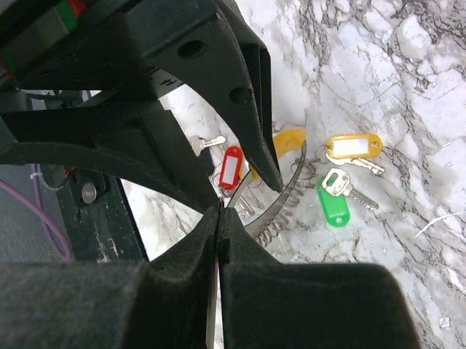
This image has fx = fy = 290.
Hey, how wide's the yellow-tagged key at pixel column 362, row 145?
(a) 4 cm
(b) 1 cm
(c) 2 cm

(c) 2 cm

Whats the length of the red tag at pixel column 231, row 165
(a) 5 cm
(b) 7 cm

(a) 5 cm

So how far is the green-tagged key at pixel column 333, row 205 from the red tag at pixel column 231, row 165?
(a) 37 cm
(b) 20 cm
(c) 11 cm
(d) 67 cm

(c) 11 cm

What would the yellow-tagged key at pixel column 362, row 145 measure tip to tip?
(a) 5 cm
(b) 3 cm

(a) 5 cm

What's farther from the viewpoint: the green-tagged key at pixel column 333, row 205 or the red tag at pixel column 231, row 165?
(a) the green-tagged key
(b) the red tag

(b) the red tag

